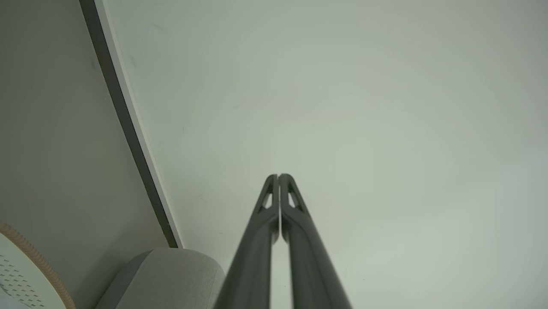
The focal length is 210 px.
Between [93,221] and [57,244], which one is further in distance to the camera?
[93,221]

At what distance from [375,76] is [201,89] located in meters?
0.48

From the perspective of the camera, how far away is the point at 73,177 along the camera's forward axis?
1.621ft

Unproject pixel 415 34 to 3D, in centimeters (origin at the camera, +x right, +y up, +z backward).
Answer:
(35.0, 32.1, -49.8)

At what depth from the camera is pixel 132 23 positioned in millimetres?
510

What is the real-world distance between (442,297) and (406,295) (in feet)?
0.71

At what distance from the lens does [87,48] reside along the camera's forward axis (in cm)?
51.9

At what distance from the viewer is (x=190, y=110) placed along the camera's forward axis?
2.036 ft

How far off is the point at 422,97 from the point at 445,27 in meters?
0.17

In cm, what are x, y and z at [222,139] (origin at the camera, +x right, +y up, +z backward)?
(-16.3, 7.8, -66.6)

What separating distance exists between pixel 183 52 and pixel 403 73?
586 millimetres

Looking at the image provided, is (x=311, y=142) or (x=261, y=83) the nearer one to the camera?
(x=261, y=83)

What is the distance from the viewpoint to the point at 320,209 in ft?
2.63

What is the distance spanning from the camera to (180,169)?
729 millimetres

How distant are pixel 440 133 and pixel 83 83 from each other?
1.01m

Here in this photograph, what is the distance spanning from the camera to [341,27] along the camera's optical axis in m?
0.50

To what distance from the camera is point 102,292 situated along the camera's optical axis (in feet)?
1.86

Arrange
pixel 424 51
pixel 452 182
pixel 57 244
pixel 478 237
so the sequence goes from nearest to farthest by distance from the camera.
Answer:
pixel 57 244, pixel 424 51, pixel 452 182, pixel 478 237

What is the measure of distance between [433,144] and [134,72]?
91.5cm

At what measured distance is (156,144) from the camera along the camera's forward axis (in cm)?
68.4

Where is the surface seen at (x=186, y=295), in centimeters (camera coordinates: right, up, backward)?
(-23.5, -34.9, -54.7)

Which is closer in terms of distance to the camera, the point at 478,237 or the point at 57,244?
the point at 57,244

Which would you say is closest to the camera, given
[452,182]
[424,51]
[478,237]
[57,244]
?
[57,244]
